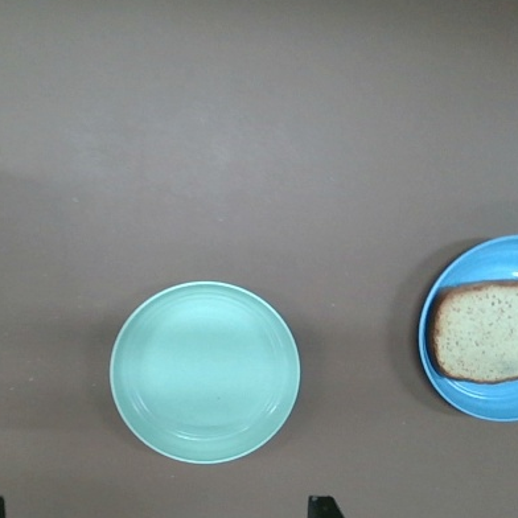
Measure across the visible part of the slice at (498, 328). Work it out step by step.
True span ≈ 10.5 cm
Opposite edges: (498, 281), (500, 382)
Apparent span = √((500 - 498)² + (382 - 281)²) = 101 px
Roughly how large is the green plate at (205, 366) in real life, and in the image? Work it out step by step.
True span ≈ 19.9 cm
Opposite edges: (110, 372), (299, 372)
Apparent span = 299 - 110 = 189 px
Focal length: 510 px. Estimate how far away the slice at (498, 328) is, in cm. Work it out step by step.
Depth = focal length × true span / apparent span = 510 × 10.5 / 101 = 53.0 cm
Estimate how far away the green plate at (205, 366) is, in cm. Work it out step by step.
Depth = focal length × true span / apparent span = 510 × 19.9 / 189 = 53.7 cm
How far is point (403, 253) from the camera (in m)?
0.54
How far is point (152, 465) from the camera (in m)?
0.58
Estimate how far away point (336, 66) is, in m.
0.51
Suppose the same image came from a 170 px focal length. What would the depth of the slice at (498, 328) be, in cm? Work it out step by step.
Depth = focal length × true span / apparent span = 170 × 10.5 / 101 = 17.7 cm
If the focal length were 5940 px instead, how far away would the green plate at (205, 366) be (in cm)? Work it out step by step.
Depth = focal length × true span / apparent span = 5940 × 19.9 / 189 = 625.4 cm
